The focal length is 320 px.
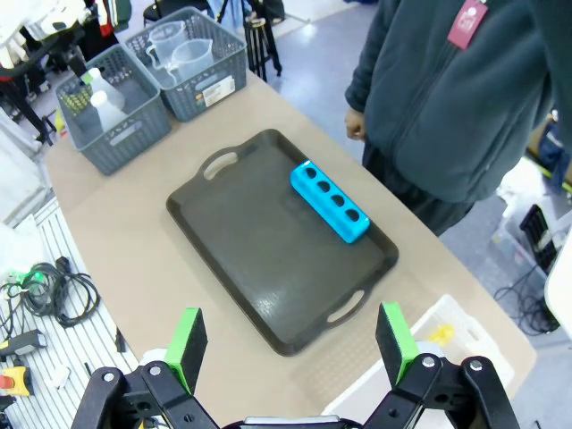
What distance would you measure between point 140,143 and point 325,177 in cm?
42.6

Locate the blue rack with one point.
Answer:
(328, 203)

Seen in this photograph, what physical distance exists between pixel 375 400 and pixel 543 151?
1.904 meters

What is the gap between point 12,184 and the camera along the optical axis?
1413 millimetres

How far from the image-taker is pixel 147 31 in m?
0.732

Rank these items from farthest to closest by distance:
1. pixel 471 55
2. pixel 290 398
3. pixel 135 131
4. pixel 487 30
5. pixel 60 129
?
pixel 60 129, pixel 135 131, pixel 290 398, pixel 471 55, pixel 487 30

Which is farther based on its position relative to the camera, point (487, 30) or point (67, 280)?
point (67, 280)

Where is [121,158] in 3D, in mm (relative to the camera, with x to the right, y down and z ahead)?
(-378, -140, 670)

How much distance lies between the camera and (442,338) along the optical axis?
505mm

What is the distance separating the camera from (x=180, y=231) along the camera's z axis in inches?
24.69

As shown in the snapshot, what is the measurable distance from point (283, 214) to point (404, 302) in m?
0.286

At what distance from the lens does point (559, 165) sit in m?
1.450

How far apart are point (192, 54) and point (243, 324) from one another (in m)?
0.651

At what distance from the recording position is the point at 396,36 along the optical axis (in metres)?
0.501

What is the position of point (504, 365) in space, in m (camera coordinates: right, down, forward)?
(0.382, 0.254, 0.438)

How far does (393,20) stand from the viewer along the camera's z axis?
489mm

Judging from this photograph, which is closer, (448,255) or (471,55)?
(471,55)

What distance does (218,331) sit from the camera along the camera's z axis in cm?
55.0

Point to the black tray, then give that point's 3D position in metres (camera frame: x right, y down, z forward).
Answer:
(260, 269), at (-0.047, 0.091, 0.588)
